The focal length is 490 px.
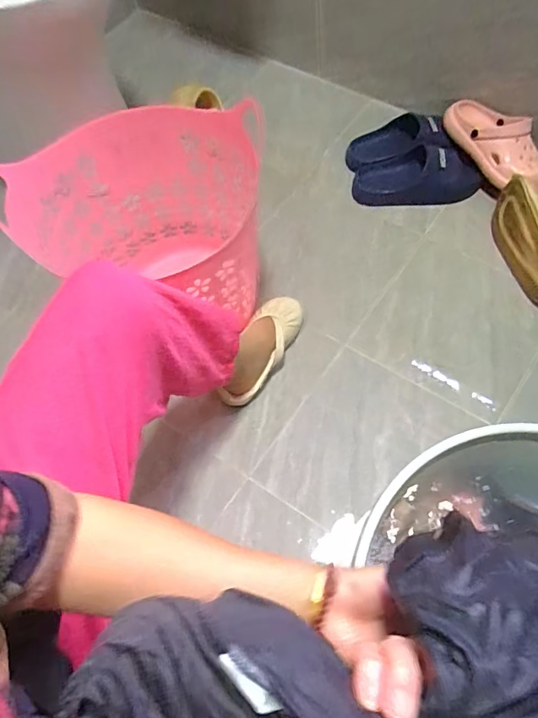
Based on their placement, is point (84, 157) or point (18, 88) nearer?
point (84, 157)

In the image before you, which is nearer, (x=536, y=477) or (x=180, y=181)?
(x=536, y=477)

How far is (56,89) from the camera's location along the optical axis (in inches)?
45.81

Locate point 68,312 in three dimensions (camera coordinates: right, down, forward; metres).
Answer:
(-0.182, -0.040, 0.471)

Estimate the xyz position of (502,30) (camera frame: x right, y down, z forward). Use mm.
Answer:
(468, -642, 1018)

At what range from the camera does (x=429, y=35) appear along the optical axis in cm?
112.8

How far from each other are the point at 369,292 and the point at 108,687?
2.855 feet

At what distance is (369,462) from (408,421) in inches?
4.09

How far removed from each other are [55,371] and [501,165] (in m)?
0.95

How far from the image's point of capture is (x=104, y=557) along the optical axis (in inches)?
12.50

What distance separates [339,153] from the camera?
1210mm

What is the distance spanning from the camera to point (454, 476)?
1.559ft

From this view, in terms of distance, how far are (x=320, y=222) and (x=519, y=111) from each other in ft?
1.62

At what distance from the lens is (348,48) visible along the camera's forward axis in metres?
1.26

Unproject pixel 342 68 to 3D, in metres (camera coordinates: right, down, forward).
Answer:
(0.191, -0.717, 1.307)

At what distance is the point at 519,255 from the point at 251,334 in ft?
1.83

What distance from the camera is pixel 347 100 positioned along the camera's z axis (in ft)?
4.27

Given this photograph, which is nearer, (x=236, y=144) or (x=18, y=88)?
(x=236, y=144)

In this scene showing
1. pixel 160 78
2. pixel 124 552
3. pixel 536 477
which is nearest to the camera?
pixel 124 552

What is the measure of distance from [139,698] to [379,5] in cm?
135.4

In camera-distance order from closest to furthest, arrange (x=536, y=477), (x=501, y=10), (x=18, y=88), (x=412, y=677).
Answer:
(x=412, y=677), (x=536, y=477), (x=501, y=10), (x=18, y=88)

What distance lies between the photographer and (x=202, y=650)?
21.6 centimetres

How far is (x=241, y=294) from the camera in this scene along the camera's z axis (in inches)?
33.75
